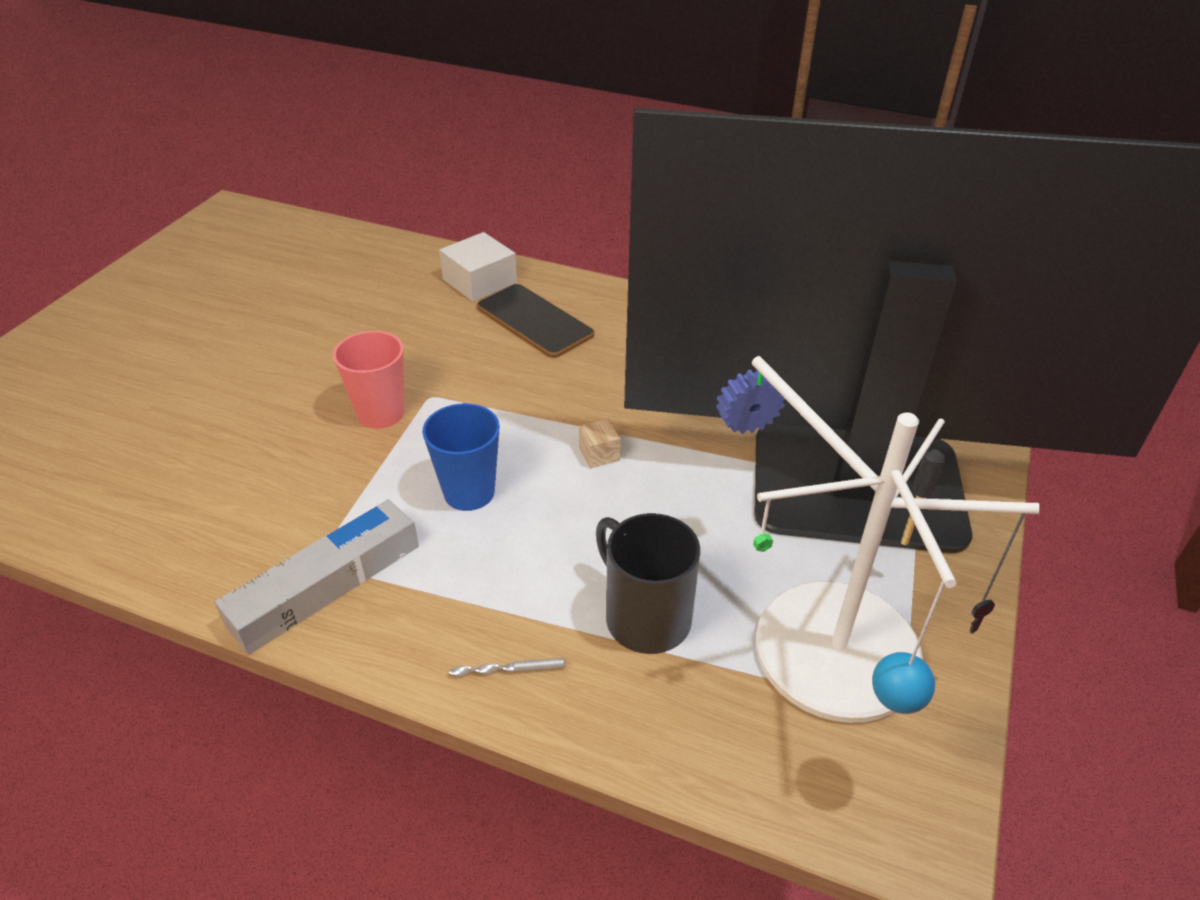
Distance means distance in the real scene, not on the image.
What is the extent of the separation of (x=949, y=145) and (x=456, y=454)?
1.677ft

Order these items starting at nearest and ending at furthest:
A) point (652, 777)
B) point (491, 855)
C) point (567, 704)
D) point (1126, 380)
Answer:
1. point (652, 777)
2. point (567, 704)
3. point (1126, 380)
4. point (491, 855)

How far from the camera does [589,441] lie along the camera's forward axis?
0.99m

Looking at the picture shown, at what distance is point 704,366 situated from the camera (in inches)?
35.93

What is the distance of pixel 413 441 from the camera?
1045 millimetres

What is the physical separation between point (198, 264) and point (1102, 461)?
2051 mm

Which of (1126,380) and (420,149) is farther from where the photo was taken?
(420,149)

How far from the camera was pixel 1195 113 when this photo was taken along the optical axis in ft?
10.26

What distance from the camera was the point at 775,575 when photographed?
35.63 inches

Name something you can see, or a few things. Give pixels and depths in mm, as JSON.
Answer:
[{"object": "ball", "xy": [903, 683], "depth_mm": 633}, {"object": "block", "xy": [599, 443], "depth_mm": 994}]

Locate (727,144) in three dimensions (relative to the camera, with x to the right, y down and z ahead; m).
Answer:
(0.105, -0.251, 0.757)

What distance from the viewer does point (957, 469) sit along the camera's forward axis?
100.3 centimetres

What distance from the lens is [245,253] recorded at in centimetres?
134.3

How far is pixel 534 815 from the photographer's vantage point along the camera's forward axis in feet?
5.21

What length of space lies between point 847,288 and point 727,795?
449 millimetres

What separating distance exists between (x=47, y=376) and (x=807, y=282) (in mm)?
915

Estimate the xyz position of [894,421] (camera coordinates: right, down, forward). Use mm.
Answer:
(285, -28, 892)

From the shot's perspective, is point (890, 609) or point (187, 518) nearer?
point (890, 609)
